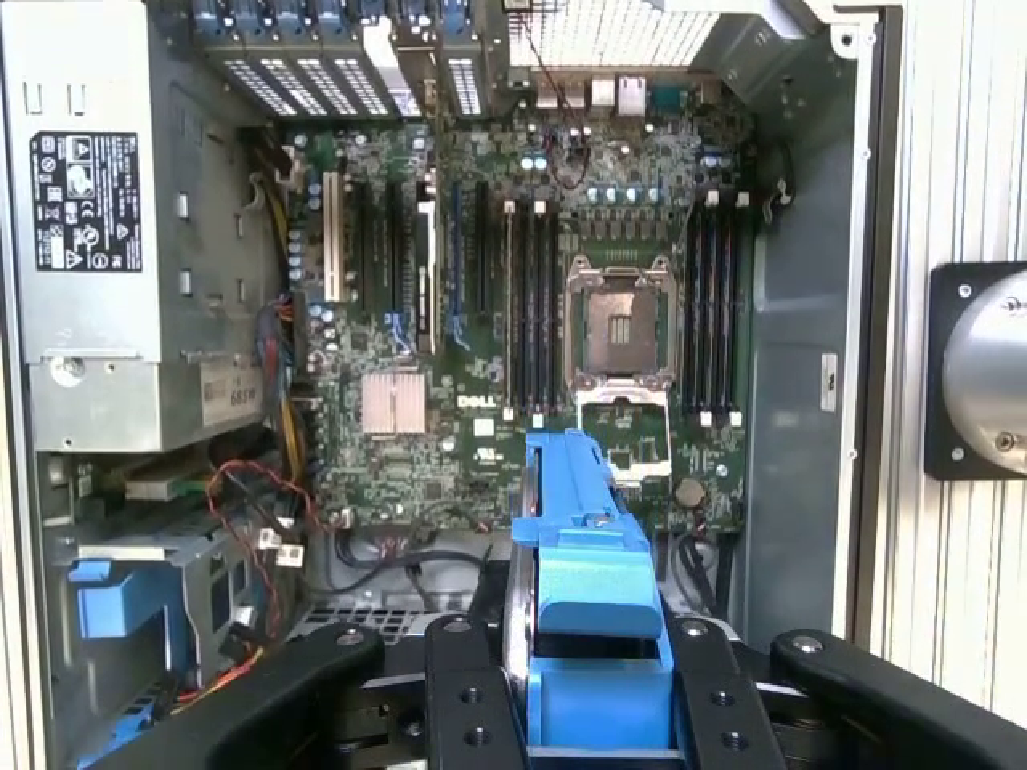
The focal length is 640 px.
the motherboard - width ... 315 millimetres
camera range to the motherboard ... 440 millimetres
